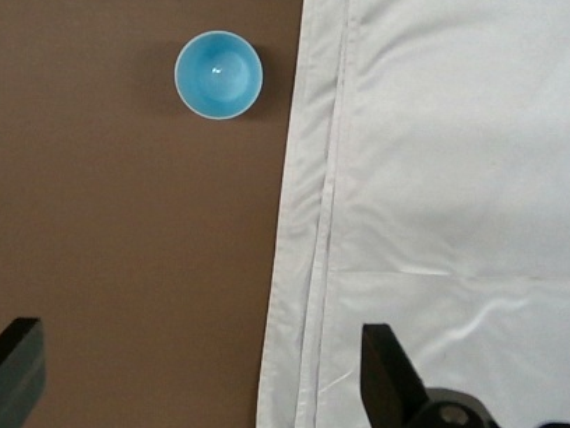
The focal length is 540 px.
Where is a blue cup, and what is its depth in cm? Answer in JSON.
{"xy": [215, 74], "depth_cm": 55.3}
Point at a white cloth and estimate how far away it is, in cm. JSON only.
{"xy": [499, 153], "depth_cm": 55.1}
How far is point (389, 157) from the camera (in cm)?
55.5
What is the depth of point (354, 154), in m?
0.556
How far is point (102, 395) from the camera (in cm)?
59.4
